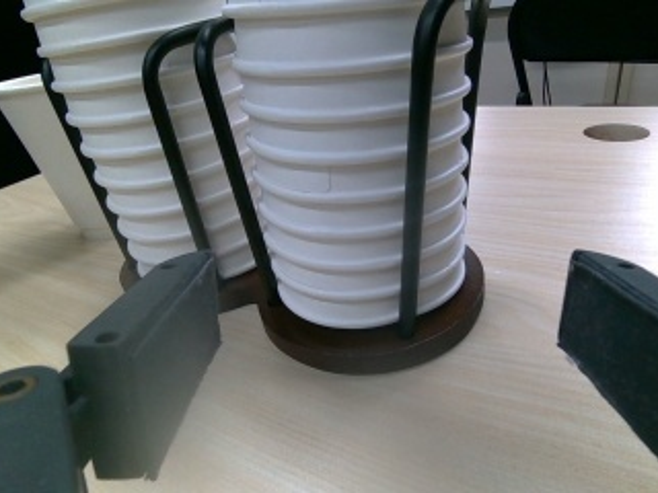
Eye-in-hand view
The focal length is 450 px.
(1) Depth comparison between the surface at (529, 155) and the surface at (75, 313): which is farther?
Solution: surface at (529, 155)
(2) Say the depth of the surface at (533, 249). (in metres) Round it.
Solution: 0.23
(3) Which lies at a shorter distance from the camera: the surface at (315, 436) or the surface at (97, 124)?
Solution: surface at (315, 436)
